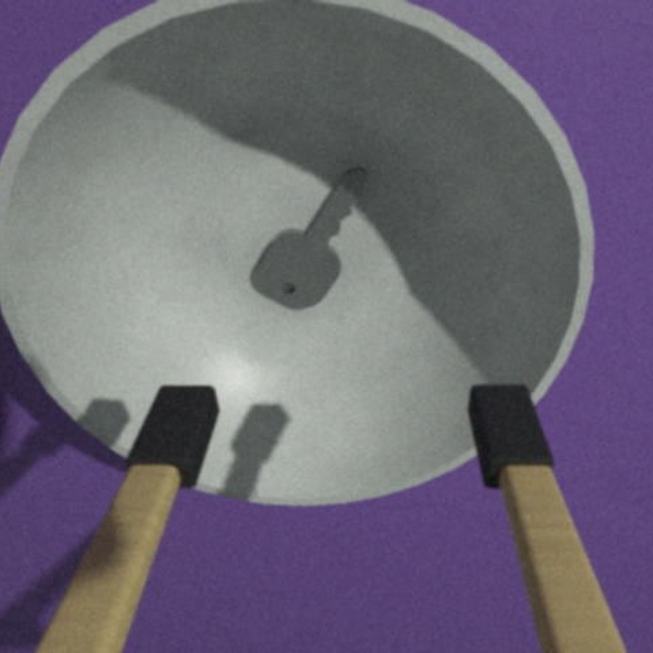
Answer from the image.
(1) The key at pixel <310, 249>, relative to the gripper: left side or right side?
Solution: Confirmed: left.
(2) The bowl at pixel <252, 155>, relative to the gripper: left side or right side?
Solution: Confirmed: left.
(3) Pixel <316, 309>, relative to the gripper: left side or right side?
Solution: Confirmed: left.
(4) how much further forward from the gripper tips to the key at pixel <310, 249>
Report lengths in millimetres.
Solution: That'd be 69 millimetres.
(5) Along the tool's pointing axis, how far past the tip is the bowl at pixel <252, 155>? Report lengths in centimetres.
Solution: Roughly 7 centimetres.
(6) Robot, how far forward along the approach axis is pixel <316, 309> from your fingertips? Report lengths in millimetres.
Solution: About 72 millimetres along the axis.
